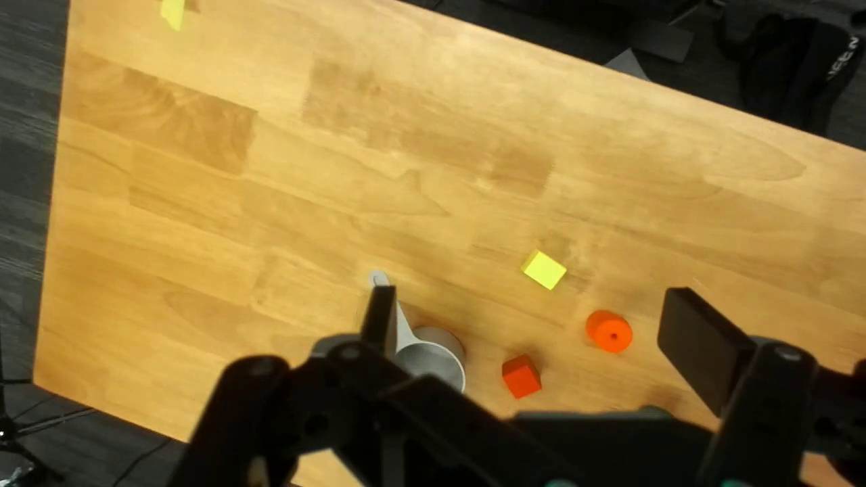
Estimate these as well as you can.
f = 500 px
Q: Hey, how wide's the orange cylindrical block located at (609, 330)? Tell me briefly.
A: The real width of the orange cylindrical block located at (609, 330) is roughly 0.048 meters.
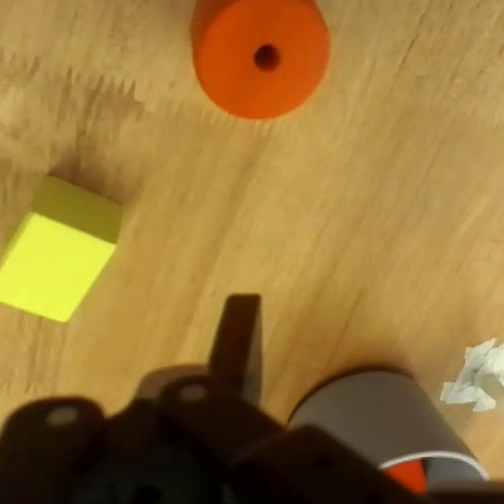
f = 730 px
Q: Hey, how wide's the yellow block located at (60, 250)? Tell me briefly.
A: The real width of the yellow block located at (60, 250) is roughly 0.028 meters.
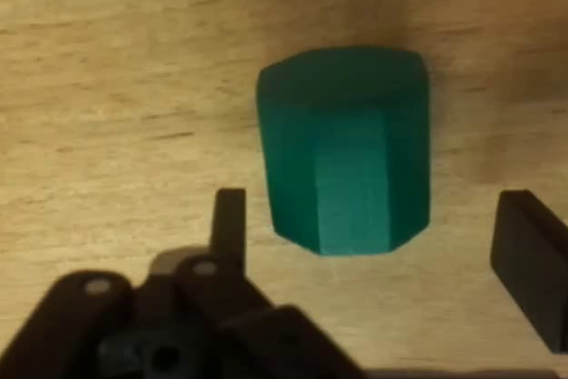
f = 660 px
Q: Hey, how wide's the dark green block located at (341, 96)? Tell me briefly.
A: The real width of the dark green block located at (341, 96) is roughly 0.036 meters.
